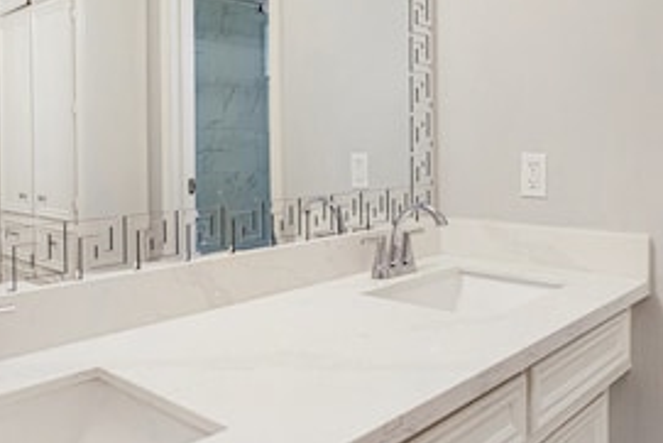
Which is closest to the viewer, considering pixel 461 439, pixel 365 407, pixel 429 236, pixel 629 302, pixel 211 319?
pixel 365 407

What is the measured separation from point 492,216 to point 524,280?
0.87ft

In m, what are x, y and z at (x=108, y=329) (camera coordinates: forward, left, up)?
(1.14, 0.38, -0.18)

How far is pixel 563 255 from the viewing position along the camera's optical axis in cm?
171

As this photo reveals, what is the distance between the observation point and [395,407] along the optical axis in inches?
34.1

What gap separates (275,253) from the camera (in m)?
1.46

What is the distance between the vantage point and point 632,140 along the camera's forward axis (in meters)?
1.58

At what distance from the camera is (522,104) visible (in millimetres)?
1745

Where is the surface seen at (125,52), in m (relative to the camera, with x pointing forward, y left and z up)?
(1.18, 0.38, 0.31)

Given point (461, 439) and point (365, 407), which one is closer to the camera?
point (365, 407)

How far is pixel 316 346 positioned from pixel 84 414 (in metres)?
0.36

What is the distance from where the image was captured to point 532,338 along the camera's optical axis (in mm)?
1151

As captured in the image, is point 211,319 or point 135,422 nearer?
point 135,422

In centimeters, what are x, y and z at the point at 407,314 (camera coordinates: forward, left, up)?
(130, -14, -17)

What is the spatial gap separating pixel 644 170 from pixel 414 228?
0.58 meters

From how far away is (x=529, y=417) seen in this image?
119cm

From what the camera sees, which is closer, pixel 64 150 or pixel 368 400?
pixel 368 400

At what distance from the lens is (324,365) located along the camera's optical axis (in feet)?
3.29

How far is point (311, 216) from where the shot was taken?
5.17 feet

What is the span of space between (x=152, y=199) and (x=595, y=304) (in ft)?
2.97

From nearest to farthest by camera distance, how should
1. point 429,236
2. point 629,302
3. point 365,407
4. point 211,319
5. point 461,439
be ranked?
point 365,407 < point 461,439 < point 211,319 < point 629,302 < point 429,236

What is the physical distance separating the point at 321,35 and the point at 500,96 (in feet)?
1.76

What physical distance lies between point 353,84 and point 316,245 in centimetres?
43
